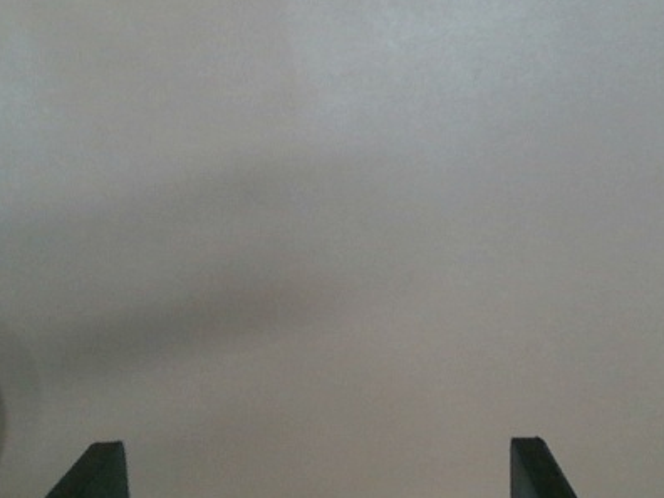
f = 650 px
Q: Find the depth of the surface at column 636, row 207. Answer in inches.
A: 21.9 inches
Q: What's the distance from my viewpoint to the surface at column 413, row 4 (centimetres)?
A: 52.2 centimetres
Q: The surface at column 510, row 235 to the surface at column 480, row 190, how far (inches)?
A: 1.9 inches
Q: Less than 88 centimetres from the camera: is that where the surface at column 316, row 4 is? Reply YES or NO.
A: YES
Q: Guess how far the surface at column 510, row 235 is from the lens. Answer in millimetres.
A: 566 millimetres
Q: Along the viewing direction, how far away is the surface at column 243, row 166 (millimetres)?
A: 558 millimetres
